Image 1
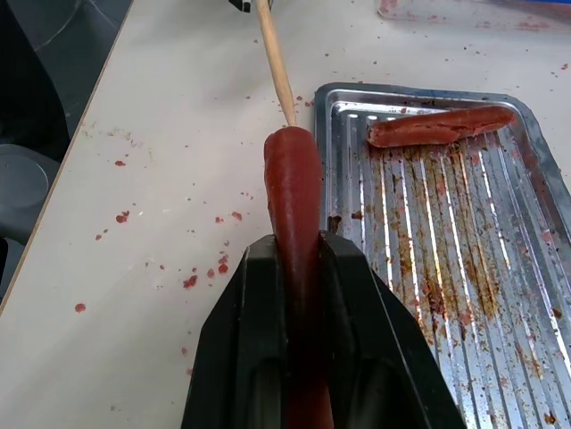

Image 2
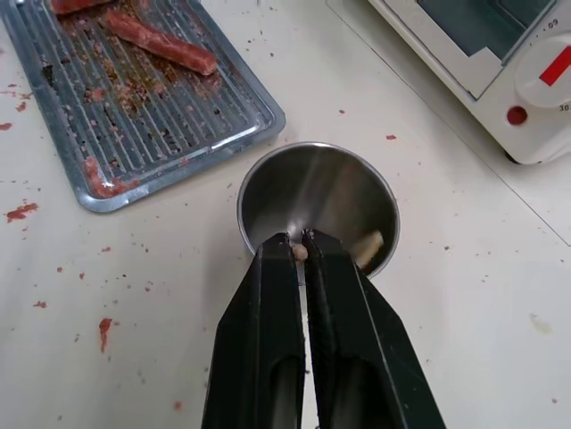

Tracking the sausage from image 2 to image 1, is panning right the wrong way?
no
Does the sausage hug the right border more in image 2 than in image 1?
no
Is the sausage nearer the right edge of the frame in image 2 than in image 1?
no
